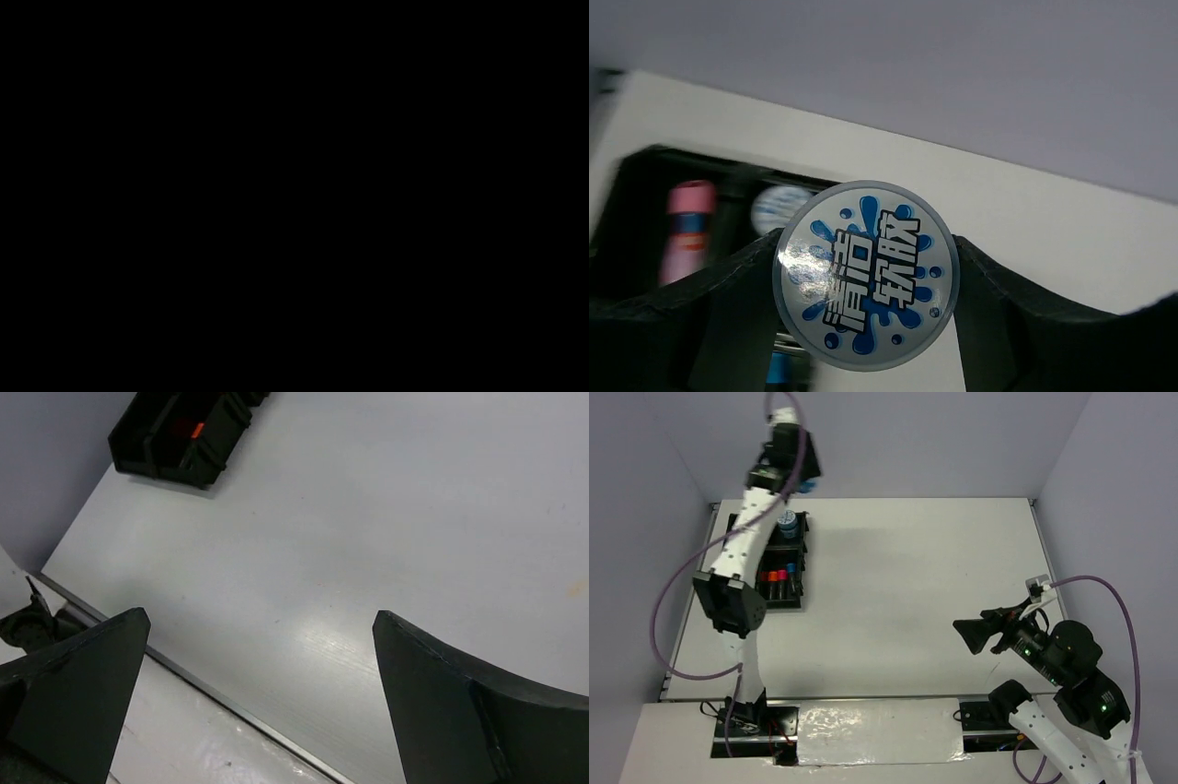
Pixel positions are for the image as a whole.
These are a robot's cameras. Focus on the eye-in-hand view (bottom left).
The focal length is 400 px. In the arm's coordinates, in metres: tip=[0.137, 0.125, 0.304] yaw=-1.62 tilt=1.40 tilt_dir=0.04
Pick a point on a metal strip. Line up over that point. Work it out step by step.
Metal strip: pixel (245, 707)
Where the gripper would land: (412, 719)
Error right in the picture ~ -0.184 m
Error up in the picture ~ 0.025 m
Picture right, in the arm's axes = (cos(yaw), sin(yaw)) = (cos(-1.62), sin(-1.62)) = (-0.049, -0.999)
Picture up, in the arm's axes = (-sin(yaw), cos(yaw)) = (0.999, -0.049)
Move = error right * picture right + error up * picture up = -0.184 * (-0.049, -0.999) + 0.025 * (0.999, -0.049) = (0.034, 0.183) m
Target = tip + move = (0.137, 0.125) + (0.034, 0.183) = (0.171, 0.308) m
Length of the move = sqrt(0.034**2 + 0.183**2) = 0.186 m
Already lined up (within 0.02 m)? 0.186 >= 0.02, so no
